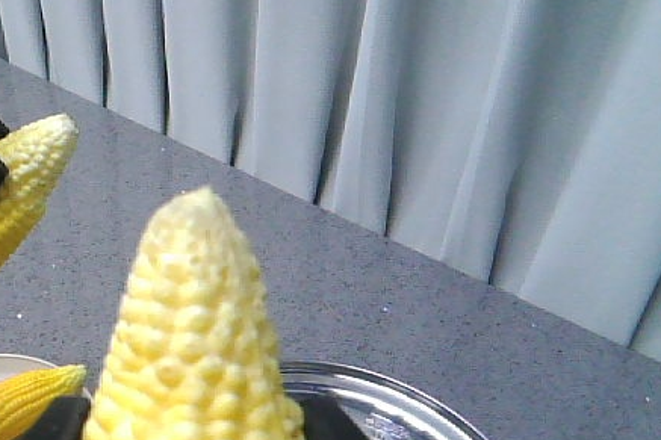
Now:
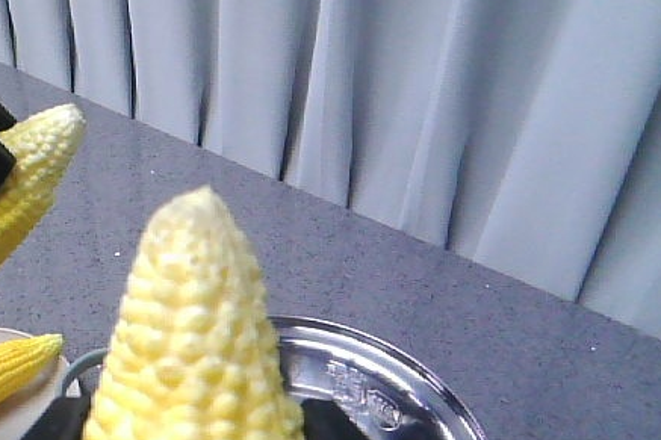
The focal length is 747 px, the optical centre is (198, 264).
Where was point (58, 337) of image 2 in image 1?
[81, 368]
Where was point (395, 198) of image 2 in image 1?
[437, 227]
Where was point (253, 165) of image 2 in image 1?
[287, 187]
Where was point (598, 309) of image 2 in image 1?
[653, 355]
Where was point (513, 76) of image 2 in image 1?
[569, 104]
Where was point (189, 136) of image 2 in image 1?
[222, 155]
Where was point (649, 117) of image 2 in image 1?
out of view
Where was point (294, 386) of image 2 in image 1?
hidden
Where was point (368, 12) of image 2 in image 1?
[415, 33]
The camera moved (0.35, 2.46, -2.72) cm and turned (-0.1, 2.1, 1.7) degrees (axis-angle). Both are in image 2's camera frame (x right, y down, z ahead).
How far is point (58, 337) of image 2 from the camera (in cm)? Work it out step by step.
In image 1: (81, 368)
Lens distortion: small
With the camera's turn undone = (81, 368) rotated by (0.1, -2.1, -1.7) degrees = (56, 371)
Parallax in y = 371 − 337 = 34 px
Pixels from centre = 371 − 264 = 107 px
Depth = (focal length × move down − pixels from centre × move ahead) ÷ parallax = (747 × 2.46 − 107 × (-2.72)) ÷ 34 = (1837.62 − (-291.04)) ÷ 34 = 2128.66 ÷ 34 = 62.6 cm
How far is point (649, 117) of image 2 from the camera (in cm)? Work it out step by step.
In image 1: out of view, so can't triangulate
Depth ≈ 63.8 cm
